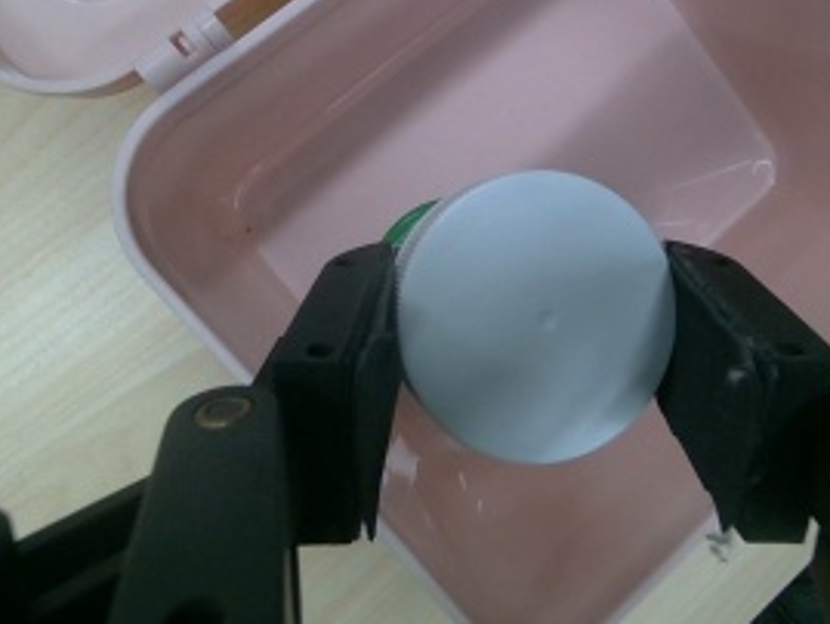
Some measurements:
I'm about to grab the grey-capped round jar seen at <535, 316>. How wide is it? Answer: Around 3.8 cm, I'd say.
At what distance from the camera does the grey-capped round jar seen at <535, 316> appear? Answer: Looks like 9.2 cm.
